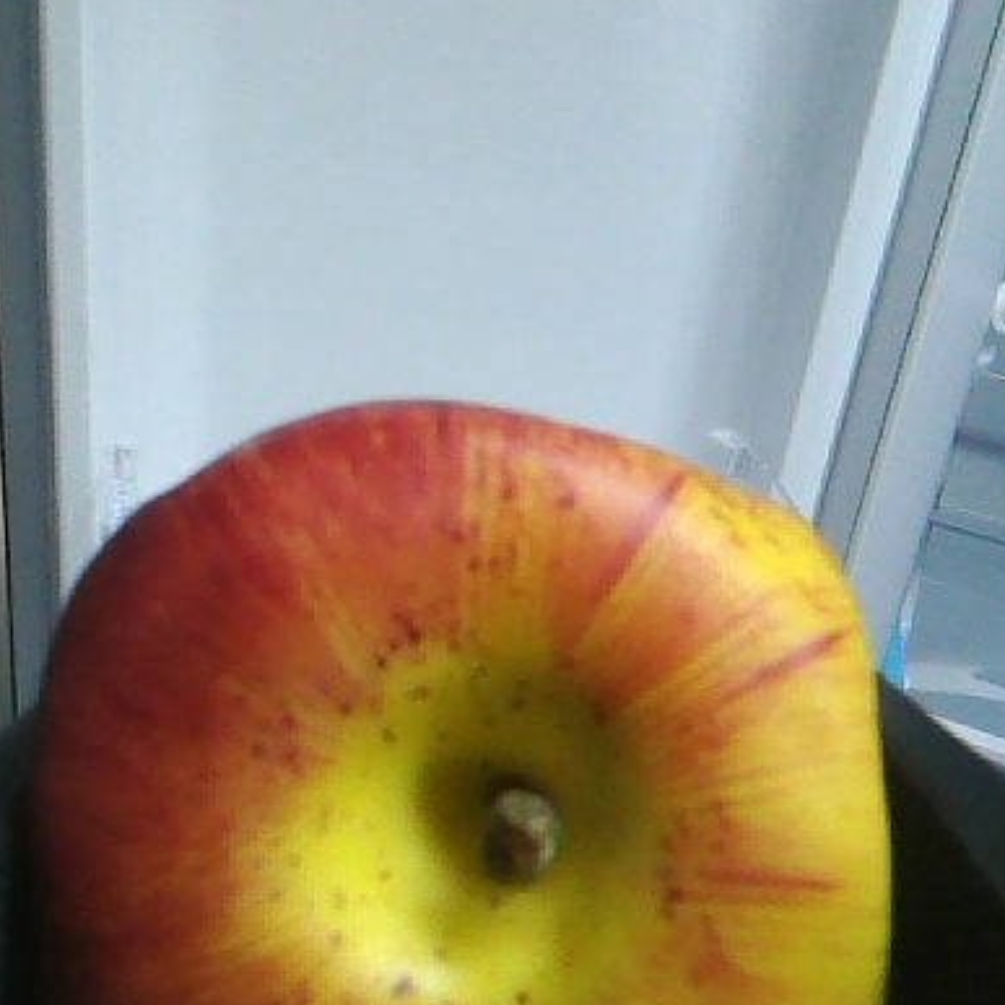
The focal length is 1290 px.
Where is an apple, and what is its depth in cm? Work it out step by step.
Location: (468, 762)
Edge pixels: (32, 749), (881, 749)
Size in pixels = 881 − 32 = 849 px
Actual size ≈ 6.0 cm
Depth = focal length × actual size / size in pixels = 1290 × 6.0 / 849 = 9.1 cm
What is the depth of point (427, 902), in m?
0.088
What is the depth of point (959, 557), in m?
1.049
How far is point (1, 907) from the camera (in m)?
0.079
